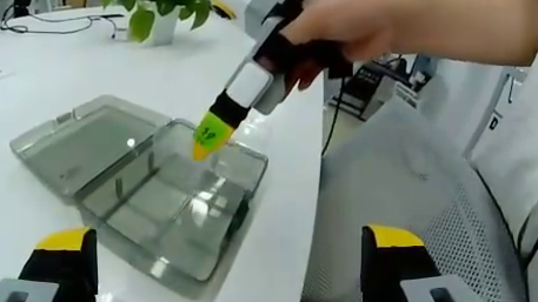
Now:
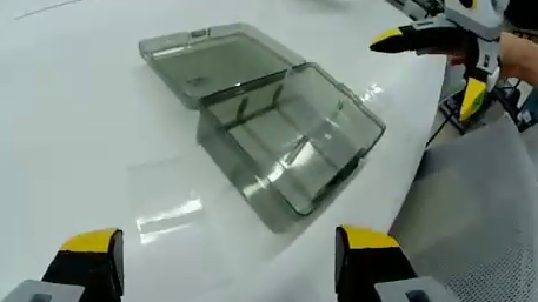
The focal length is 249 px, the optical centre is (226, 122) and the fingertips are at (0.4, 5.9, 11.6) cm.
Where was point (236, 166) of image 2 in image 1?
[128, 251]
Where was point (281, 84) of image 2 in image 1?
[151, 151]
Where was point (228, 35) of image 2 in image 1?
[94, 112]
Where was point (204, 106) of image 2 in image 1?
[78, 201]
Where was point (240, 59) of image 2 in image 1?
[109, 134]
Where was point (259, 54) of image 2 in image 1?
[126, 124]
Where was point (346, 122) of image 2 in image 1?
[227, 168]
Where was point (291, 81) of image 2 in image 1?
[162, 144]
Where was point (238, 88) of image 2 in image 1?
[109, 171]
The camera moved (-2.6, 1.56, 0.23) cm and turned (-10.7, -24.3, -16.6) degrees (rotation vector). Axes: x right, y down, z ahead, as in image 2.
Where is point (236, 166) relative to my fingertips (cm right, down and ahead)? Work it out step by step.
In image 1: (128, 251)
Lens distortion: too large to triangulate
Depth ≈ 18.1 cm
Right of the camera = (x - centre x) · depth / focal length = (236 - 226) · 18.1 / 249 = 0.7 cm
Down from the camera = (y - centre y) · depth / focal length = (166 - 122) · 18.1 / 249 = 3.2 cm
Offset = (right, down, depth) - fingertips = (0.7, 3.2, 18.1) - (0.4, 5.9, 11.6) = (0.3, -2.7, 6.5) cm
Is that point where the fingertips would close? no
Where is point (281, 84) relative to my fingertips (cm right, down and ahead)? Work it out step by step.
In image 1: (151, 151)
Lens distortion: too large to triangulate
Depth ≈ 26.0 cm
Right of the camera ≈ 5.9 cm
Down from the camera ≈ -4.1 cm
Offset = (right, down, depth) - fingertips = (5.9, -4.1, 26.0) - (0.4, 5.9, 11.6) = (5.5, -10.0, 14.4) cm
Is that point where the fingertips would close? no
